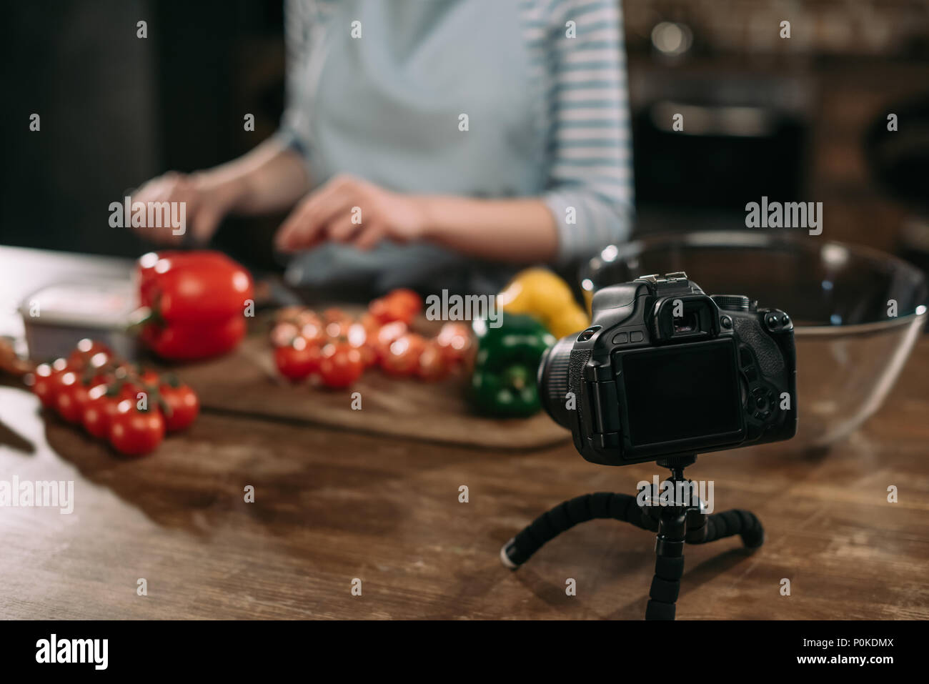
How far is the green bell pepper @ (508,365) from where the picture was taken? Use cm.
105.9 centimetres

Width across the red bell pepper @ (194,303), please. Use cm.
10.3 centimetres

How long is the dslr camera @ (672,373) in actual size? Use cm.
14.3 centimetres

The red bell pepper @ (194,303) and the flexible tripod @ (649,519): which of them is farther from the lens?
the red bell pepper

